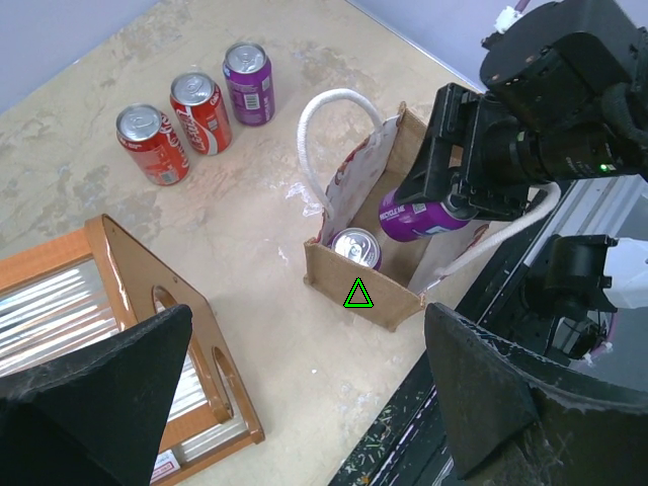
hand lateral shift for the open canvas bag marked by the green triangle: Right: 43 mm.
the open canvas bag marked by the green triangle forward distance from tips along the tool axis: 189 mm.
